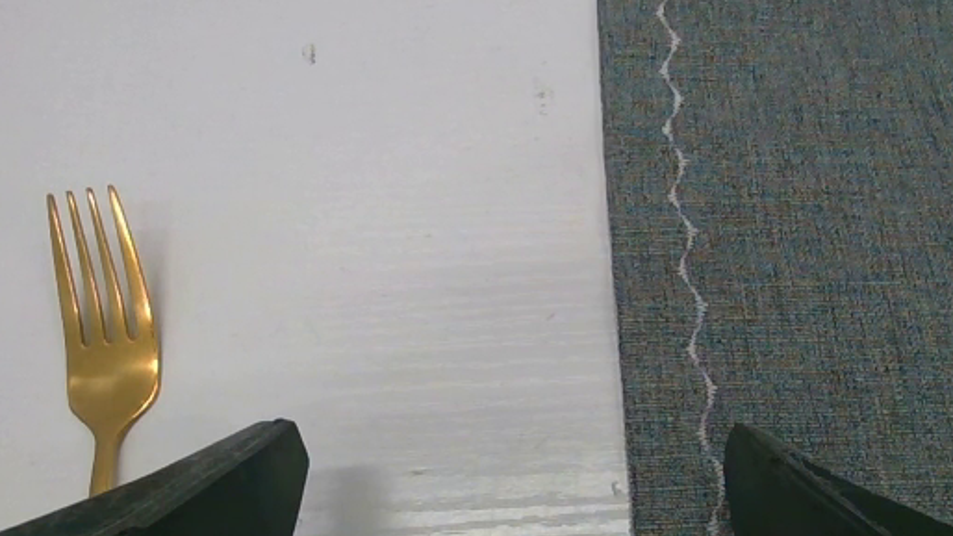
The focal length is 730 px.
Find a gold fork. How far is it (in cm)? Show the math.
Position in the image: (114, 375)
Opposite edges: (66, 344), (156, 334)
Apparent size = √((156 - 66)² + (344 - 334)²) = 91 px
Physical size ≈ 2.5 cm
Distance from the camera = focal length · physical size / apparent size = 730 · 2.5 / 91 = 20.1 cm
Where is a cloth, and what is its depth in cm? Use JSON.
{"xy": [861, 97], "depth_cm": 21.8}
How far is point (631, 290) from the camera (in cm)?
20.1
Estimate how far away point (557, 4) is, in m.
0.24
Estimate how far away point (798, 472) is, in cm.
11.2
